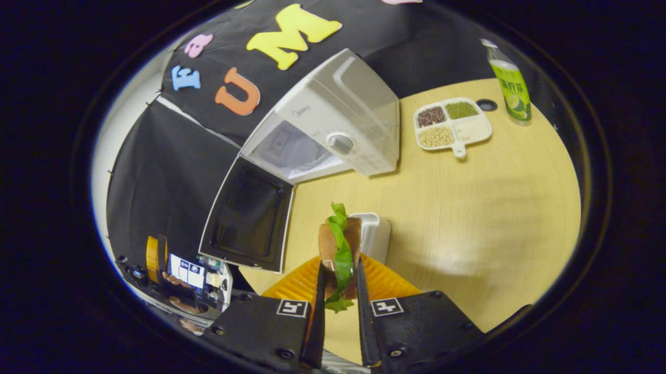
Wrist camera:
Measure the spot at pixel (345, 104) to the spot at pixel (413, 115), straight line.
[A] 0.130 m [B] 0.242 m [C] 0.070 m
[B] 0.242 m
How far apart are the spot at pixel (259, 193) and the spot at pixel (214, 106) in real space, point to point?
[A] 0.203 m [B] 0.366 m [C] 0.660 m
[C] 0.660 m
What's the depth to the spot at pixel (413, 115)?
[A] 0.159 m [B] 0.073 m [C] 0.755 m [D] 0.347 m
[D] 0.347 m
what depth is the spot at pixel (214, 106) at
[A] 1.326 m [B] 1.992 m [C] 0.882 m [D] 0.587 m
[D] 0.587 m
The spot at pixel (352, 268) vs the spot at pixel (391, 88): is the first one nearer the camera?
[A] No [B] Yes
[B] Yes
farther from camera: the spot at pixel (345, 104) than the spot at pixel (322, 142)?
[A] Yes [B] No
[B] No
